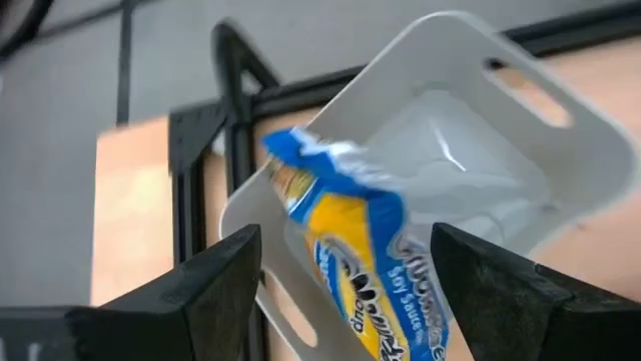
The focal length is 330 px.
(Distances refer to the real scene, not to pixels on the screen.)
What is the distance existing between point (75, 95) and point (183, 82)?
2.034ft

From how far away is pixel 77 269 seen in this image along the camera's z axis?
1.29 m

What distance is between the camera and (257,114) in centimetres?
29.2

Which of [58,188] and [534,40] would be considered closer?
[534,40]

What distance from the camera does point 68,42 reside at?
159.9 centimetres

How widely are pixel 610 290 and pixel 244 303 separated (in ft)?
0.77

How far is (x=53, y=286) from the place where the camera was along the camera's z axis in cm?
131.7

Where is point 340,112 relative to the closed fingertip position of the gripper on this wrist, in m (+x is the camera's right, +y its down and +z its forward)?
(0.000, -0.063, 0.091)

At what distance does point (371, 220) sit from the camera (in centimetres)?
13.5

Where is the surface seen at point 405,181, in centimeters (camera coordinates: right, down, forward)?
(6.2, -0.2, 24.4)

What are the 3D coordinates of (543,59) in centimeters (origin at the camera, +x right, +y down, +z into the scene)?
(16.0, -9.0, 23.4)

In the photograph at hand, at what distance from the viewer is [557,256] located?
0.697ft

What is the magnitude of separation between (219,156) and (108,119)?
1412 millimetres

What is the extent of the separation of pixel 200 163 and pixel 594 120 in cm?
28.7

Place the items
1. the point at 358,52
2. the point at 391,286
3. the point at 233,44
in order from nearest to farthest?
1. the point at 391,286
2. the point at 233,44
3. the point at 358,52

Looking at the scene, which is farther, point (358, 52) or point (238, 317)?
point (358, 52)

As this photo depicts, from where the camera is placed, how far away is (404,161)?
247mm

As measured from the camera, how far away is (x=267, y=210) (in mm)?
214

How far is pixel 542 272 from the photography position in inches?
2.73

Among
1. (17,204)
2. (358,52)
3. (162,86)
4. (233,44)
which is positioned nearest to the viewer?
(233,44)

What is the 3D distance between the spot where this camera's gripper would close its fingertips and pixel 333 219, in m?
0.03

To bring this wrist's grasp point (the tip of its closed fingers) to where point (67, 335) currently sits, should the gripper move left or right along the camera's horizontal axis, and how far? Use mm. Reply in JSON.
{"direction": "left", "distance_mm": 38}

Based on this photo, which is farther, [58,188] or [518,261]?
[58,188]

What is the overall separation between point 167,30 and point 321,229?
159.7 cm

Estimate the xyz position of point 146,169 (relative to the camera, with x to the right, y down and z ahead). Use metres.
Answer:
(-0.173, -0.013, 0.316)

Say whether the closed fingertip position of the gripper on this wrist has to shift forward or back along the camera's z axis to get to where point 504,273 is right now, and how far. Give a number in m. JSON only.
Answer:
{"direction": "back", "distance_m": 0.038}

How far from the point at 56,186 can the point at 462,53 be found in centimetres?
177.1
